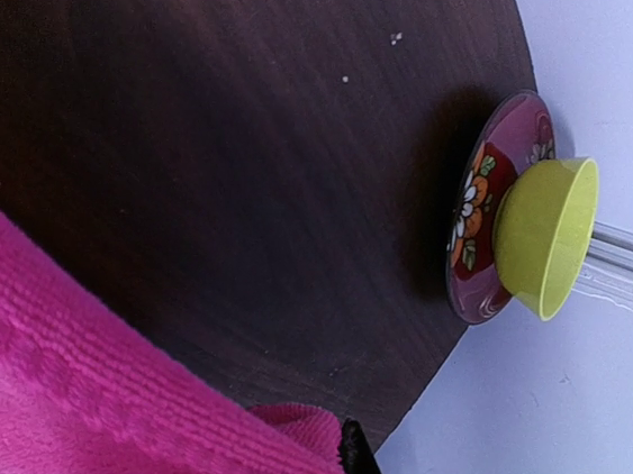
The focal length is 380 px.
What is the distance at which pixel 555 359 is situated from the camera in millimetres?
279

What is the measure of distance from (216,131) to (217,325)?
0.225 ft

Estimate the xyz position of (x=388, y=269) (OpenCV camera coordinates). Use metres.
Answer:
(0.036, 0.016, 0.187)

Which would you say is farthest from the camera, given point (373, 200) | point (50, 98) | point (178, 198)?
point (373, 200)

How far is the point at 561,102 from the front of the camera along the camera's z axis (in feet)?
0.79

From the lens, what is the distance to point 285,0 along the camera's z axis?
111mm

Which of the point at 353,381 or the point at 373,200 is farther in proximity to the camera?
the point at 353,381

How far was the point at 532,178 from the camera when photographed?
204mm

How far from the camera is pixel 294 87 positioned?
0.12 meters

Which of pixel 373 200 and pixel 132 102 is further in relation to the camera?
pixel 373 200

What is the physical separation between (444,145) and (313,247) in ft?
0.30

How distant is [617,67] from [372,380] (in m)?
0.26

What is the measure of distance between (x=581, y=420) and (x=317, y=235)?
27.5 cm

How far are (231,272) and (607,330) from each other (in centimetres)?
32.8

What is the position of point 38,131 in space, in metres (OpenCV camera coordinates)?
(-0.074, -0.028, 0.081)

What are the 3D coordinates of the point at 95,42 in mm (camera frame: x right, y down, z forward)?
(-60, -52, 82)

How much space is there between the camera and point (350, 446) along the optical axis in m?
0.08

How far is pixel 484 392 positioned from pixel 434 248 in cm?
17.6

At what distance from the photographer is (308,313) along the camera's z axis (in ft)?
0.53

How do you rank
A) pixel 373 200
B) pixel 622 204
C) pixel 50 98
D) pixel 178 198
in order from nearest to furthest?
1. pixel 50 98
2. pixel 178 198
3. pixel 373 200
4. pixel 622 204

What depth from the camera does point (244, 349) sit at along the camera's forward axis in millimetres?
146

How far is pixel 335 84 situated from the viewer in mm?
135

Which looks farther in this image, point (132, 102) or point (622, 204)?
point (622, 204)
